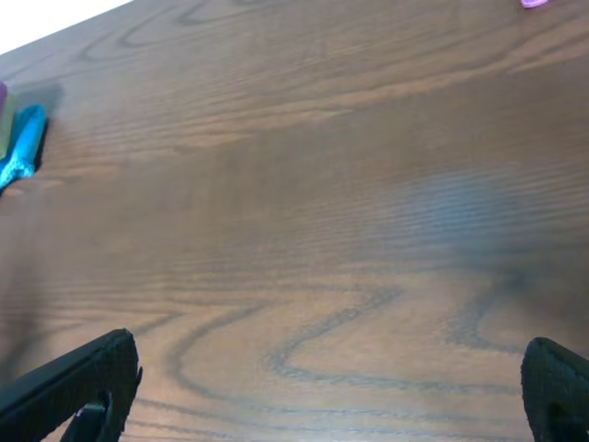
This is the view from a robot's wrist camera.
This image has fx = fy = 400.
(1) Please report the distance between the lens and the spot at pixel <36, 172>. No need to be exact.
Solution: 22 inches
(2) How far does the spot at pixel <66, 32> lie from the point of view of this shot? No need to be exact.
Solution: 28 inches
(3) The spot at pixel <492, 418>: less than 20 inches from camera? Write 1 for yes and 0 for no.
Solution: 1
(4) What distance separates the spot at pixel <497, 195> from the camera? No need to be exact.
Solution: 11 inches
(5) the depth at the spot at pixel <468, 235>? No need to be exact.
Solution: 11 inches
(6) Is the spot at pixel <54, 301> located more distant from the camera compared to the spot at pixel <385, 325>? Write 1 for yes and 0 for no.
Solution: 1
